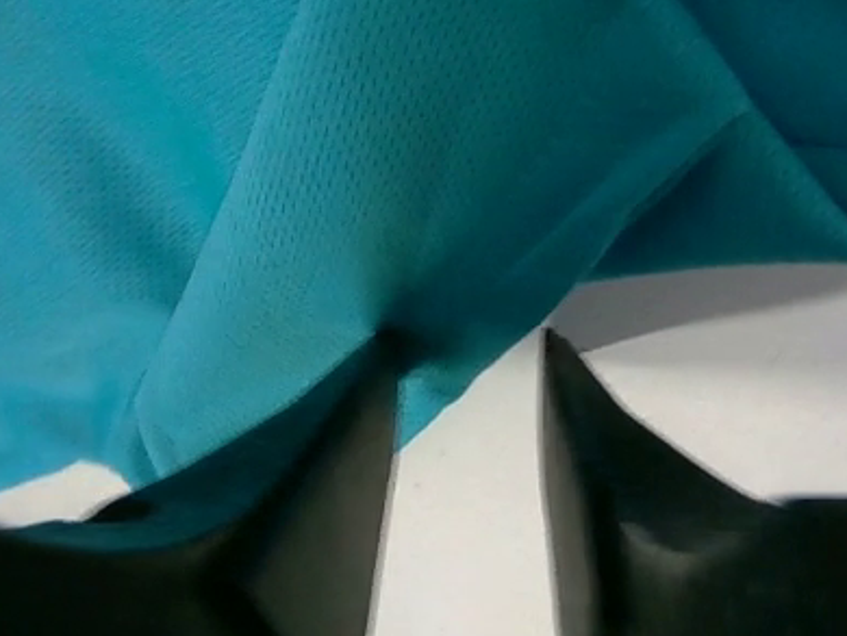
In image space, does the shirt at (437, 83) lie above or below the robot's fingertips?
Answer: above
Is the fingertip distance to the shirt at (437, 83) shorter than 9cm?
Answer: yep
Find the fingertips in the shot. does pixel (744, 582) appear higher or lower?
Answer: lower
